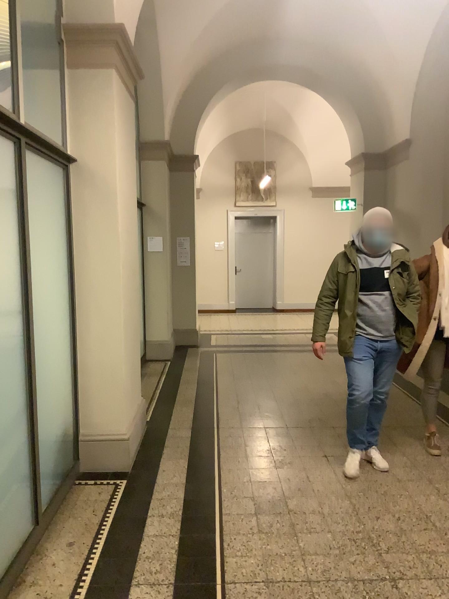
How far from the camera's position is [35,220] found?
9.78 ft

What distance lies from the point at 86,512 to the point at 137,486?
425 millimetres

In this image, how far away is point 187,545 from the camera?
2645 mm

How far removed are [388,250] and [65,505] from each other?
267 cm

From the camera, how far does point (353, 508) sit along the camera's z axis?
3.02m

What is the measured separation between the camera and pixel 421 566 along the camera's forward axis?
2.48m

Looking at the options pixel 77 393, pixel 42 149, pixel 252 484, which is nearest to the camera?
pixel 42 149

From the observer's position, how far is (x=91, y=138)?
3.41 metres

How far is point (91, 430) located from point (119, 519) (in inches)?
32.0

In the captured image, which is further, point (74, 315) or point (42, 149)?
point (74, 315)

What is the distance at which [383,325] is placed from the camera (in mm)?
3387

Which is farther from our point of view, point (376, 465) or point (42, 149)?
point (376, 465)

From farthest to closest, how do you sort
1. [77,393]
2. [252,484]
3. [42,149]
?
[77,393], [252,484], [42,149]

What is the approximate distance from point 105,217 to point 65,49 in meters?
1.13

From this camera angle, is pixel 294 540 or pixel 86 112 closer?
pixel 294 540

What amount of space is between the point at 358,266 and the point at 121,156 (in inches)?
73.3

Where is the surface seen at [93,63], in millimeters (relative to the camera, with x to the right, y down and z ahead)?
(-879, -1552, 3361)

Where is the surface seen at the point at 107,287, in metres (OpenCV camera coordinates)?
(-0.83, -0.04, 3.56)

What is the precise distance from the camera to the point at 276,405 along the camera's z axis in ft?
16.2

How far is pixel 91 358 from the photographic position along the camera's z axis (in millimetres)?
3512

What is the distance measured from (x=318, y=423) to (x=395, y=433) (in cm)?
65

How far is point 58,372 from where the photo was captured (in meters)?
3.32

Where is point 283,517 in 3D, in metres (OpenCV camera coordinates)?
(0.35, 1.31, 2.91)
